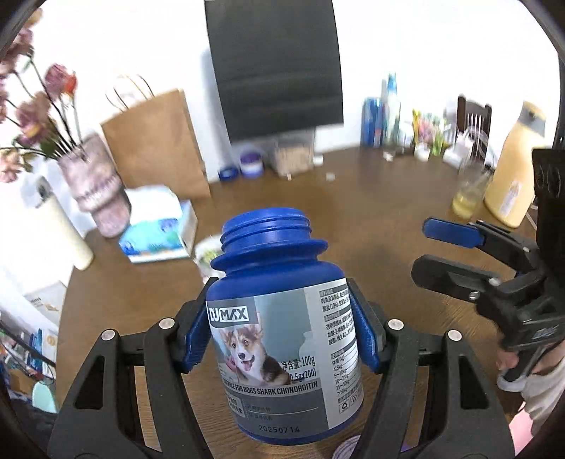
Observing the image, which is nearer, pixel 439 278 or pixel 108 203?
pixel 439 278

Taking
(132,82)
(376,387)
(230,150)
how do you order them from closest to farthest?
(376,387) < (132,82) < (230,150)

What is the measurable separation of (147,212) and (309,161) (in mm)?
392

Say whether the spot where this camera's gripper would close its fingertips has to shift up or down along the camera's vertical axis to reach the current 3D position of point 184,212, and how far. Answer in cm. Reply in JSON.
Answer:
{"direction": "up", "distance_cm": 5.7}

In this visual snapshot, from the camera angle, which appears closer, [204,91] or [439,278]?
[439,278]

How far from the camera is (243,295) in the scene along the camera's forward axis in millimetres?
74

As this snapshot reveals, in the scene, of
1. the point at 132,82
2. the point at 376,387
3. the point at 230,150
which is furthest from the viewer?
the point at 230,150

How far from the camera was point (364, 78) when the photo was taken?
51.3 centimetres

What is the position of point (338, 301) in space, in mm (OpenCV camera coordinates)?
(22, 29, 78)

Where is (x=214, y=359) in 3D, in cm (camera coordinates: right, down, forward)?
(-8.3, 17.1, 22.9)

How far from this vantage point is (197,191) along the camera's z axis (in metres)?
0.485

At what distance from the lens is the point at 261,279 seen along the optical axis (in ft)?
0.251

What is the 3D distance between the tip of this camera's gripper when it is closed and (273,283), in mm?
57

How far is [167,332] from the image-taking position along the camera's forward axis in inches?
2.71

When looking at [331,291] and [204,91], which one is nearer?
[331,291]

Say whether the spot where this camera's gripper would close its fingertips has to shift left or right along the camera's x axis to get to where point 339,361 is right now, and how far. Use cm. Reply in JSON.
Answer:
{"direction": "right", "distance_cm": 2.2}

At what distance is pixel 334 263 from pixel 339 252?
24 mm

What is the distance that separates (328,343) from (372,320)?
0.077ft

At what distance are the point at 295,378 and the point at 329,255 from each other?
0.290m

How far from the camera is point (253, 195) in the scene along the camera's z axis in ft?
1.587

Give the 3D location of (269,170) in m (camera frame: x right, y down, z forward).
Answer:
(-0.030, -0.143, 0.559)

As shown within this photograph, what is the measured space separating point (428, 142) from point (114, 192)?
38.18 inches

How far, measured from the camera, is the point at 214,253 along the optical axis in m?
0.281

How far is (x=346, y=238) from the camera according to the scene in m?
0.365

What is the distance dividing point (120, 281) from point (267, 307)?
0.404 meters

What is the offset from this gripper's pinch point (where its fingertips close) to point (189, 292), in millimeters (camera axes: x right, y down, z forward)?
(-142, 71, 176)

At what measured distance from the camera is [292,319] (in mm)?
70
